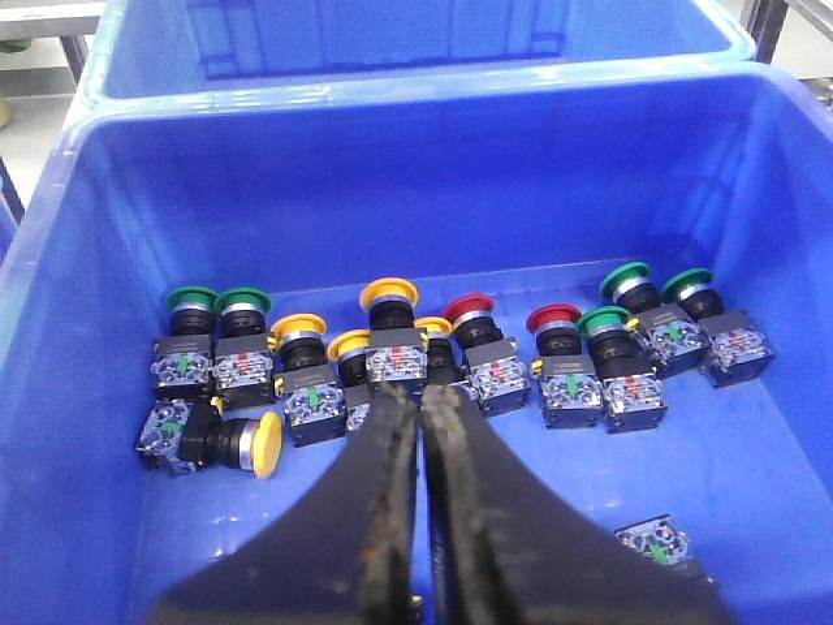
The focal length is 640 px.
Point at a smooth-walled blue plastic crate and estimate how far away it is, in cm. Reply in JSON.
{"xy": [169, 48], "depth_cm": 53.7}
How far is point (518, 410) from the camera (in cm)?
41.3
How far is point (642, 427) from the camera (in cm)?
39.9
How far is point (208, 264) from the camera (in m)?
0.435
